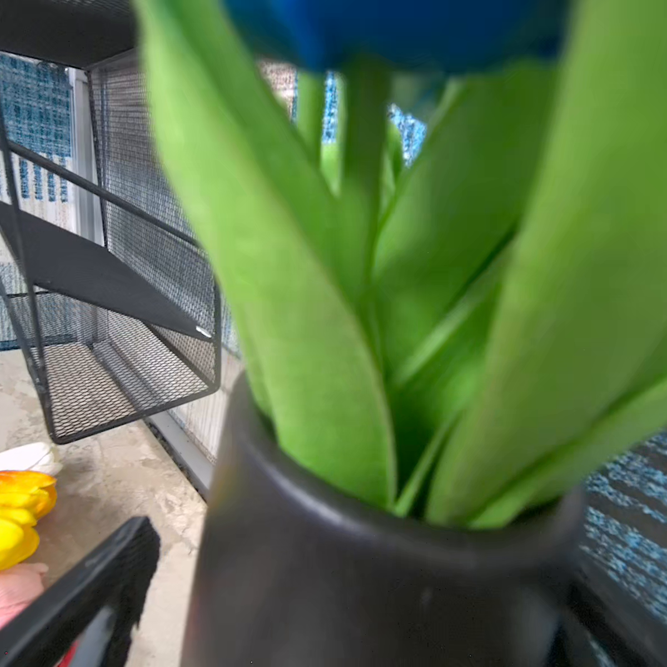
How far left or right should I steer the arm to line up with the white tulip located at [36, 457] (inches)?
Answer: 9 in left
Along the approach axis only, how far from the fingertips to the white tulip located at [36, 457] (inches)?
Answer: approximately 6 in
